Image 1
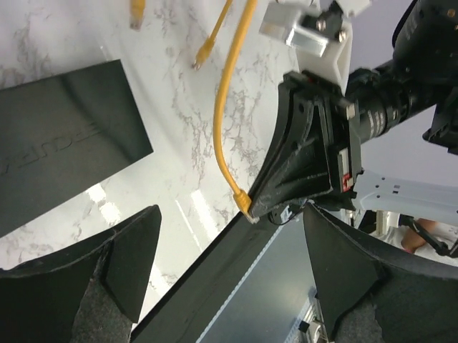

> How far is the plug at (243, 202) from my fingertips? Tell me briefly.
The fingertips are 0.11 m from the plug at (243, 202).
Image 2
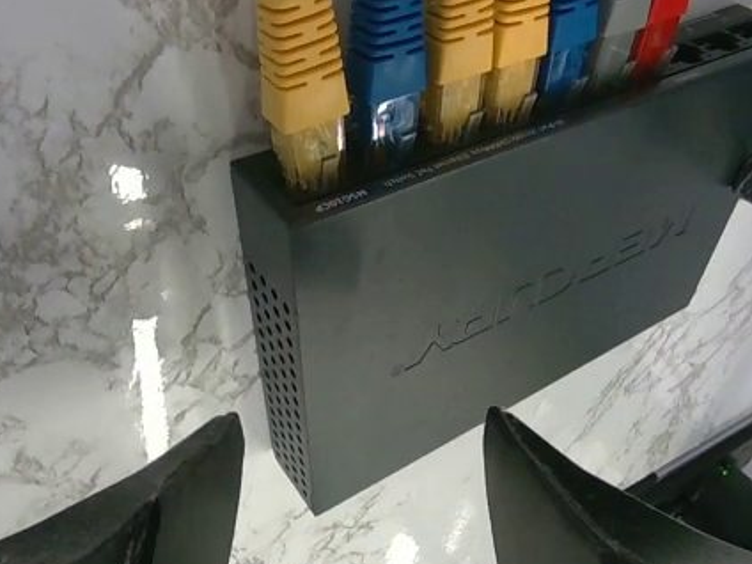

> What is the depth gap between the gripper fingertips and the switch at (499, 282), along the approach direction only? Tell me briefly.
I'd say 0.04 m.
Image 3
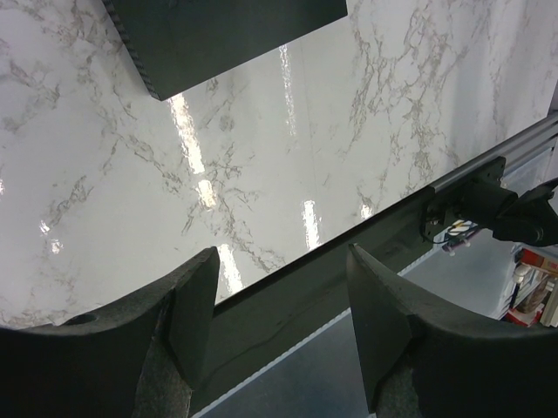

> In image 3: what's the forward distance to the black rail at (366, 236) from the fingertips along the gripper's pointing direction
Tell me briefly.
Around 0.17 m to go.
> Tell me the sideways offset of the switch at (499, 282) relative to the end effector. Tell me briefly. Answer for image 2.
Roughly 0.03 m right for the switch at (499, 282).
